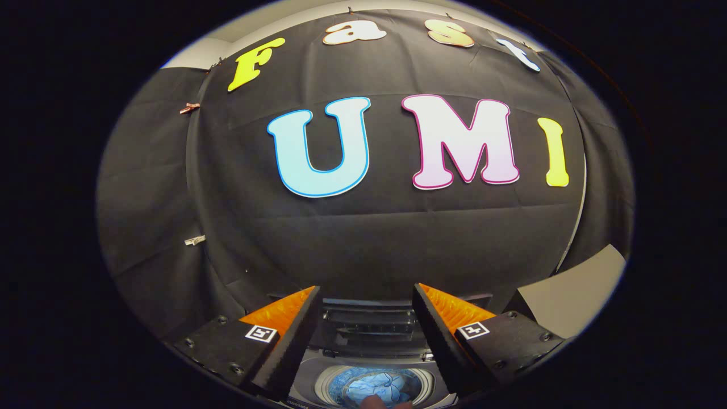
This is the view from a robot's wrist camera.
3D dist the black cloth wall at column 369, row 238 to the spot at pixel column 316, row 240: 6.6 in
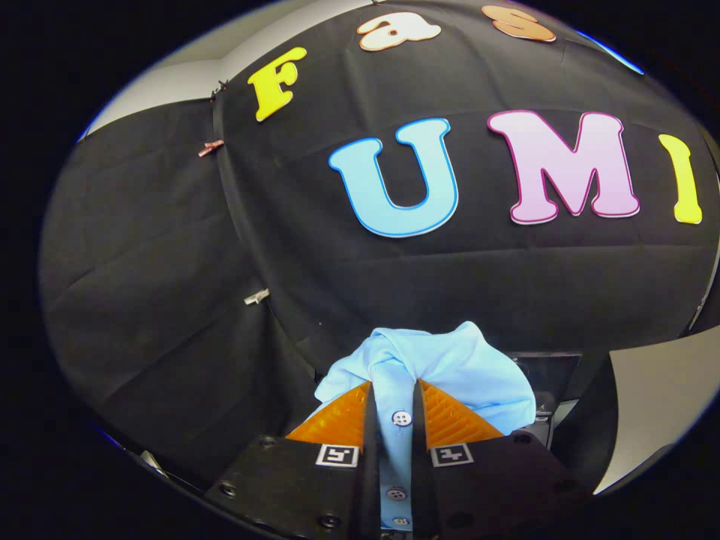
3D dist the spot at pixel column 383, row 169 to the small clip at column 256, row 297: 29.0 in
